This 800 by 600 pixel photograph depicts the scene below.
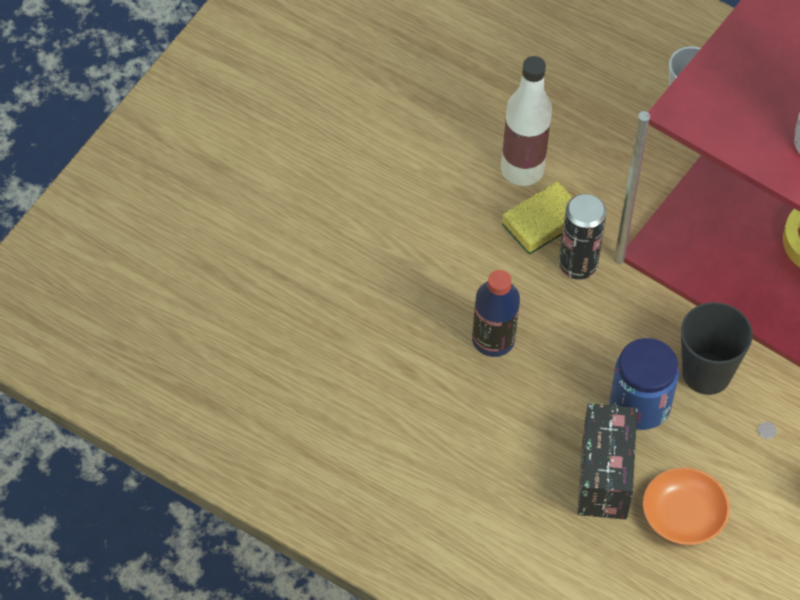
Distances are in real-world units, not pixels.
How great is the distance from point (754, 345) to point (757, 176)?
330 millimetres

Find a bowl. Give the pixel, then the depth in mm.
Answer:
(686,506), 3389 mm

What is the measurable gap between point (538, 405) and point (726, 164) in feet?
1.370

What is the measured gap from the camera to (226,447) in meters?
3.421

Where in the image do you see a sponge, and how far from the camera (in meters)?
[538, 218], 3.591 meters

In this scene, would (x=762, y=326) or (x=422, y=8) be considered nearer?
(x=762, y=326)

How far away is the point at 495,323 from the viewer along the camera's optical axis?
3.434 m

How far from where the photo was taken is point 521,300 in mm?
3552

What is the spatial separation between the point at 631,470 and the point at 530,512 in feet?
0.475

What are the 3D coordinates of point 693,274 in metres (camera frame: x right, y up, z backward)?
(0.391, 0.034, -3.567)

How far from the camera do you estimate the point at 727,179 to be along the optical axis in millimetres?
3651

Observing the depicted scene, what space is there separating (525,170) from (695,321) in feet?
1.111

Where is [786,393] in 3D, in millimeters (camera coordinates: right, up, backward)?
(503, -122, -3486)

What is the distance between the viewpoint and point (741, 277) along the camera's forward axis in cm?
356.7

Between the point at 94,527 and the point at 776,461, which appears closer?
the point at 776,461

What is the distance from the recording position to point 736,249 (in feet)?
11.780

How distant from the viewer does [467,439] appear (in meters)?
3.437

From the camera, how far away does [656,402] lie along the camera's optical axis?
3.388 meters

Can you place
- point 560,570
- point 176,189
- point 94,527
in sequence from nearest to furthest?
point 560,570, point 176,189, point 94,527
